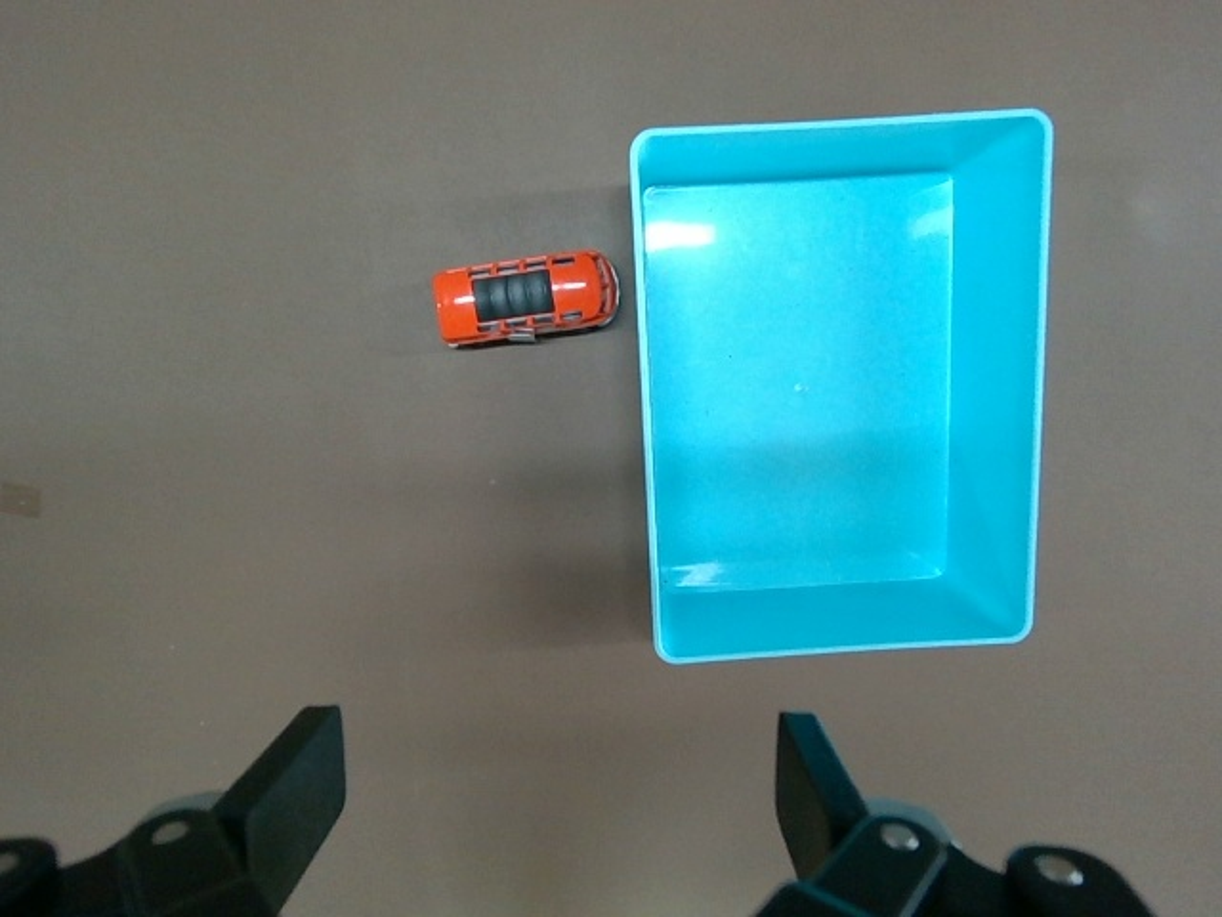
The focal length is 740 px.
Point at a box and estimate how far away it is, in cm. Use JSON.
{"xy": [841, 125], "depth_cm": 40.0}
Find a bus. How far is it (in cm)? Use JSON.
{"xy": [529, 298], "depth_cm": 47.1}
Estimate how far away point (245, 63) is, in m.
0.496
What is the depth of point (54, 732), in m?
0.570
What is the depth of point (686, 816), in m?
0.585
